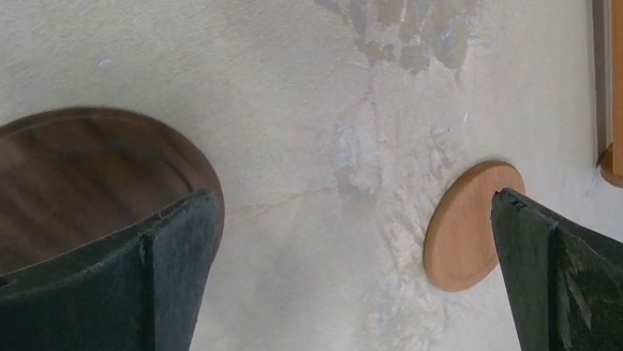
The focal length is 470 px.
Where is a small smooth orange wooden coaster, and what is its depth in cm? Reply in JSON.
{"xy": [459, 246], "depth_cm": 28.7}
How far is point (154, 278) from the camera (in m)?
0.10
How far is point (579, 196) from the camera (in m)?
0.39
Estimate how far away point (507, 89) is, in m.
0.27
